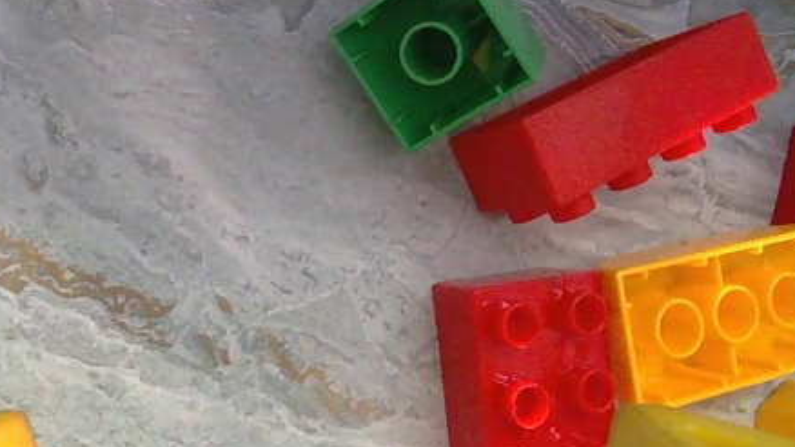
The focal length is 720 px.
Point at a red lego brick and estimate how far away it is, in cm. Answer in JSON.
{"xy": [539, 160], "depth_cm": 13.9}
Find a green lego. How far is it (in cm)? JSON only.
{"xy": [441, 48], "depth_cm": 15.3}
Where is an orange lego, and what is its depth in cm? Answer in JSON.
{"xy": [732, 311], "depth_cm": 16.3}
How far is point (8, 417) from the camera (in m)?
0.087
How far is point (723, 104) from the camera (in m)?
0.150
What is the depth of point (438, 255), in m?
0.165
